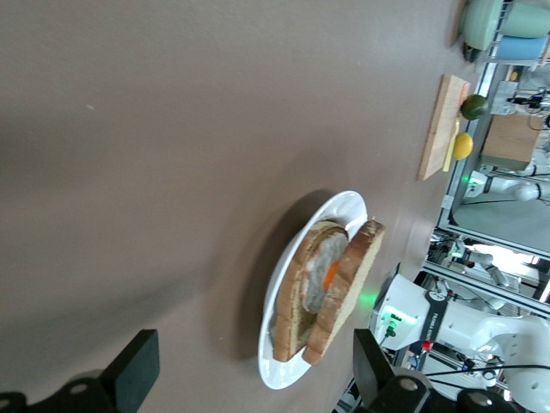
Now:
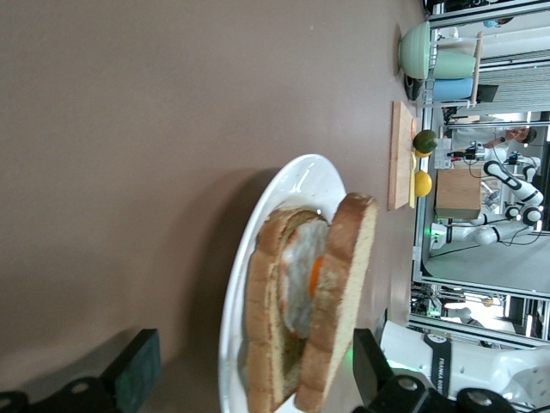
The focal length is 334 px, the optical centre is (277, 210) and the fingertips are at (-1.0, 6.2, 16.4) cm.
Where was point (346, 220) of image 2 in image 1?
[353, 255]
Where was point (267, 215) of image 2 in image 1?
[300, 240]
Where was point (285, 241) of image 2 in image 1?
[310, 254]
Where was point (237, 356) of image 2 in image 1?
[269, 324]
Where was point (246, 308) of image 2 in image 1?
[278, 295]
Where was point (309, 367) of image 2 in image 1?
[314, 339]
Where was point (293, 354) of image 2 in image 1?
[306, 324]
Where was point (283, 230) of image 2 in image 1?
[309, 247]
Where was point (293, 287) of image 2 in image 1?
[311, 285]
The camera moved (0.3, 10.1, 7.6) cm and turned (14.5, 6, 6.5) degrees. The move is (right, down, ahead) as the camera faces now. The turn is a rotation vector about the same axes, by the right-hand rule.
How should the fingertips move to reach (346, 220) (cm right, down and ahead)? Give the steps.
Match in image 1: (353, 255)
Lens distortion: small
Corrected for the turn = (353, 255) rotated by (-14.5, -6, -6.5) degrees = (330, 337)
Disparity in y = 337 - 220 = 117 px
Pixels from centre = 337 - 210 = 127 px
Depth = (focal length * move down - pixels from centre * move ahead) / disparity = (334 * 10.1 - 127 * 7.6) / 117 = (3373.4 - 965.2) / 117 = 2408.2 / 117 = 20.6 cm
Right of the camera = (x - centre x) * depth / focal length = (346 - 277) * 20.6 / 334 = 4.3 cm
Down from the camera = (y - centre y) * depth / focal length = (220 - 210) * 20.6 / 334 = 0.6 cm
From the fingertips = (right, down, depth) - fingertips = (4.3, 0.6, 20.6) - (-1.0, 6.2, 16.4) = (5.3, -5.6, 4.2) cm
Between the fingers? no
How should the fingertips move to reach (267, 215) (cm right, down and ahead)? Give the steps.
Match in image 1: (300, 240)
Lens distortion: small
Corrected for the turn = (300, 240) rotated by (-14.5, -6, -6.5) degrees = (274, 328)
Disparity in y = 328 - 215 = 113 px
Pixels from centre = 328 - 210 = 118 px
Depth = (focal length * move down - pixels from centre * move ahead) / disparity = (334 * 10.1 - 118 * 7.6) / 113 = (3373.4 - 896.8) / 113 = 2476.6 / 113 = 21.9 cm
Right of the camera = (x - centre x) * depth / focal length = (267 - 277) * 21.9 / 334 = -0.7 cm
Down from the camera = (y - centre y) * depth / focal length = (215 - 210) * 21.9 / 334 = 0.3 cm
From the fingertips = (right, down, depth) - fingertips = (-0.7, 0.3, 21.9) - (-1.0, 6.2, 16.4) = (0.3, -5.9, 5.5) cm
Between the fingers? no
